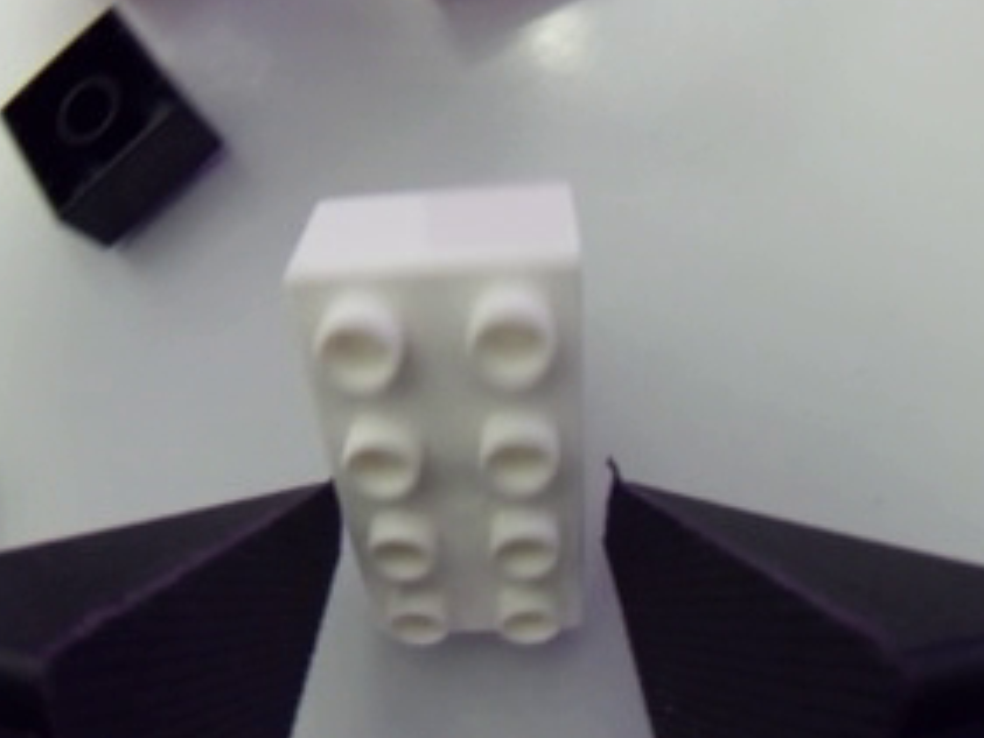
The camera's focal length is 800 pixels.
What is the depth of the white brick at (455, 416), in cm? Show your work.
Real span: about 3.5 cm
Opposite edges: (319, 419), (578, 415)
Span in the image = sqrt((578 - 319)^2 + (419 - 415)^2) = 259 px
Depth = focal length * real span / span in the image = 800 * 3.5 / 259 = 10.8 cm
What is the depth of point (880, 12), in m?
0.143
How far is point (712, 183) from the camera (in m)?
0.138
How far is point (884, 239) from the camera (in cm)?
13.3
